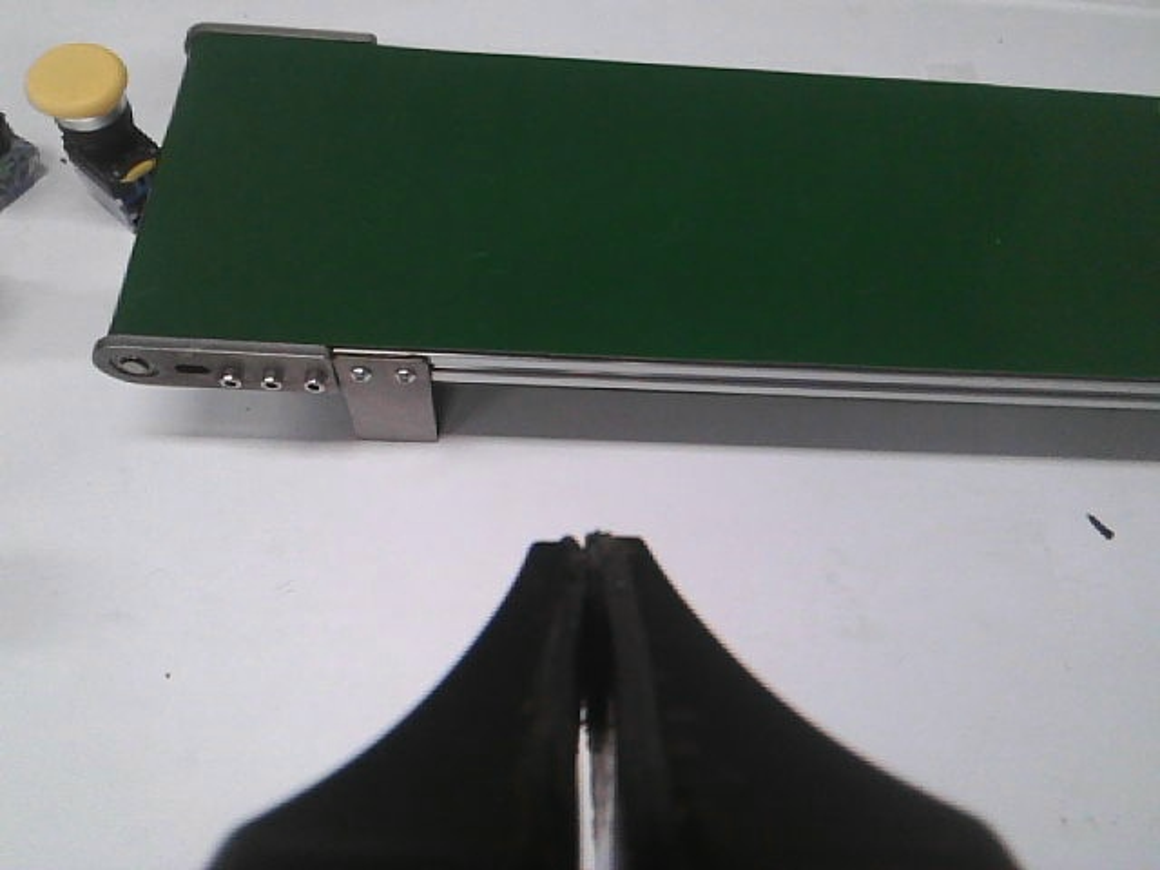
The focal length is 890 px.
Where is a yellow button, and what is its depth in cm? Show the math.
Location: (78, 80)
Edge pixels: (26, 81), (125, 81)
Size in the image = 125 − 26 = 99 px
True size ≈ 3.7 cm
Depth = focal length × true size ÷ size in the image = 890 × 3.7 ÷ 99 = 33.3 cm
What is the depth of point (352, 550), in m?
0.352
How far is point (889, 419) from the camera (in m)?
0.398
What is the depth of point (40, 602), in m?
0.333
